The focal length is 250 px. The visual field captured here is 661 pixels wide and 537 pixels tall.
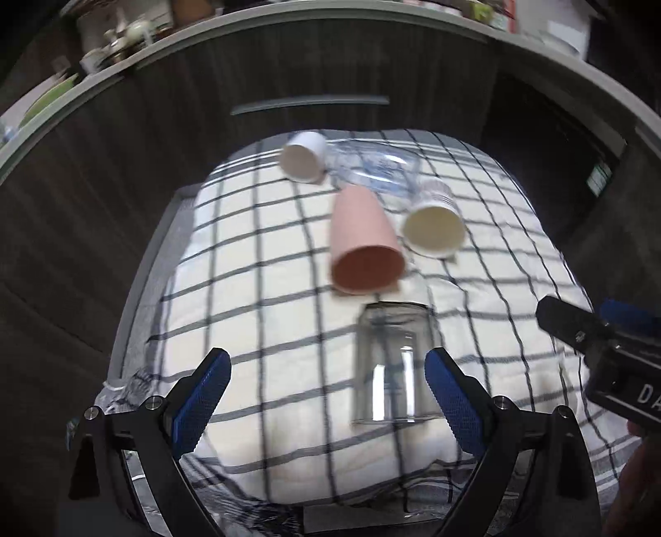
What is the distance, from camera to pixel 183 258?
0.300 meters

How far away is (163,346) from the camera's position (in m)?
0.232

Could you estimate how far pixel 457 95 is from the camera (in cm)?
67.4

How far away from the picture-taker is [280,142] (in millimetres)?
450

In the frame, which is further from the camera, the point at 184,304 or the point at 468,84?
the point at 468,84

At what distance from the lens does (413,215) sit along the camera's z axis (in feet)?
0.829

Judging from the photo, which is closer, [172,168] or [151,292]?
[151,292]

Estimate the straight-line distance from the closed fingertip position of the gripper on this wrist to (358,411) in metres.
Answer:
0.107

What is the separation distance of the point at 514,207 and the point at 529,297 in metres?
0.180

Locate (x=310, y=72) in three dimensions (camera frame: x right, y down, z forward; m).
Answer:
(-0.062, -0.717, 0.652)

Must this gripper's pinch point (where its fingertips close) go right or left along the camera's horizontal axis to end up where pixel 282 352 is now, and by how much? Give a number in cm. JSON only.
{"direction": "left", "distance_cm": 4.2}

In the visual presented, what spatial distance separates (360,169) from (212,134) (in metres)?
0.841

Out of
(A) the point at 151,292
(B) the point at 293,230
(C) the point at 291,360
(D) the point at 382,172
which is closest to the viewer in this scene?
(C) the point at 291,360

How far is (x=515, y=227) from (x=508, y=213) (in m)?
0.031

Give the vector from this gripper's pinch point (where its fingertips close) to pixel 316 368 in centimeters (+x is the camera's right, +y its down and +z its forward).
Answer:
(-1.1, 4.5, 9.1)

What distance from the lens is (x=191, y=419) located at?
67 mm

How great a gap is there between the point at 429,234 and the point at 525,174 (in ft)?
2.195

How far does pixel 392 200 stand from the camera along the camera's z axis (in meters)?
0.340

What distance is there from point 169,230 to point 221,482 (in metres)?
1.173

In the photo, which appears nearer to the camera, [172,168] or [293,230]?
[293,230]

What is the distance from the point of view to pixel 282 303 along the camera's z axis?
0.848 ft

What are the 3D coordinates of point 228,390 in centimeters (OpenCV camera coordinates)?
(-9.3, 10.4, 21.0)

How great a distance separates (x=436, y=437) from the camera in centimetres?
17.9

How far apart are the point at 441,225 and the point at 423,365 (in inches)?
5.79

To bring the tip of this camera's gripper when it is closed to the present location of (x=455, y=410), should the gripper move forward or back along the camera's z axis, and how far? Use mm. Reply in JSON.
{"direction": "back", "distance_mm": 53}

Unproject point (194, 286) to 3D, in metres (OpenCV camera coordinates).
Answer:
(-0.160, 0.006, 0.274)

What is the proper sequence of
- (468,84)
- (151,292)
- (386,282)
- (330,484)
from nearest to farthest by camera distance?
(330,484) → (386,282) → (468,84) → (151,292)
